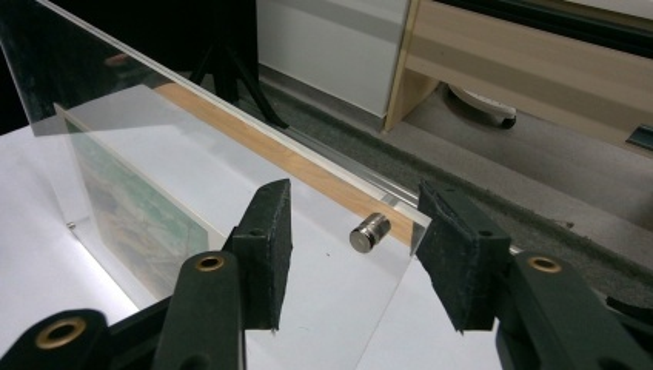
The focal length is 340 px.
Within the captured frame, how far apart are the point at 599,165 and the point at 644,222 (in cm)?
32.5

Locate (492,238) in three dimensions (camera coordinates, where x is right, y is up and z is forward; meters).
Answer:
(0.035, -0.011, 0.070)

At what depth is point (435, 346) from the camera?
295mm

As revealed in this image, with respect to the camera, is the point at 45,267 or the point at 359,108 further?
the point at 359,108

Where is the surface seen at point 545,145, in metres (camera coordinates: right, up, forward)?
(1.034, 0.182, 1.563)

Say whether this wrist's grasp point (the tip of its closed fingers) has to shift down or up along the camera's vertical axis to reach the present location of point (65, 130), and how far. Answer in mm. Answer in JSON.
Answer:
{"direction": "up", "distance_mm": 45}

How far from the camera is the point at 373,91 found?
1.476 metres

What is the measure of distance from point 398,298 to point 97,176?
0.273 meters

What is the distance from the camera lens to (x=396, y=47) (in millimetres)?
1294

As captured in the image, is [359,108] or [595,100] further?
[359,108]

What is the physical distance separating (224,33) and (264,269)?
4.806ft

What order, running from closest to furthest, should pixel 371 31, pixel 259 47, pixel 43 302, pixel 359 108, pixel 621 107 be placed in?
pixel 43 302, pixel 621 107, pixel 371 31, pixel 359 108, pixel 259 47

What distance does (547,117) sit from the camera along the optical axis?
44.57 inches

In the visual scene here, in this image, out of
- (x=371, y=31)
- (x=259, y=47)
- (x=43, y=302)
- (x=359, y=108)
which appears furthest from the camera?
(x=259, y=47)

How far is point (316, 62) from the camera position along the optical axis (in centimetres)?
157.4

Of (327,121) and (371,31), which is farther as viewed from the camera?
(327,121)

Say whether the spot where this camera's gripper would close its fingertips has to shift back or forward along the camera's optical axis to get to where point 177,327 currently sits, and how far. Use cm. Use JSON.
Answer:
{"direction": "back", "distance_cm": 6.0}

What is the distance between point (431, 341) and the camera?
0.298m

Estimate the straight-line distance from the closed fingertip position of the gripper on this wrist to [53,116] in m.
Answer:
0.247

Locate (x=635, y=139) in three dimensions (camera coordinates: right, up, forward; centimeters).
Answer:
(94.0, 13.7, 101.1)

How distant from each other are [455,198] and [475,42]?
49.38 inches

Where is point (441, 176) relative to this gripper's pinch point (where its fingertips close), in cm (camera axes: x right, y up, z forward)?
(46.2, 3.9, 125.3)

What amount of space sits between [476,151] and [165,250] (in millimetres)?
1512

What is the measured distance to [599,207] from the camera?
1.297m

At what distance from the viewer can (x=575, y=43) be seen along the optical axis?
979 mm

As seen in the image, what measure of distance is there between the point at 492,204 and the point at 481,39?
596 mm

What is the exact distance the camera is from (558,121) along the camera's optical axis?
3.668ft
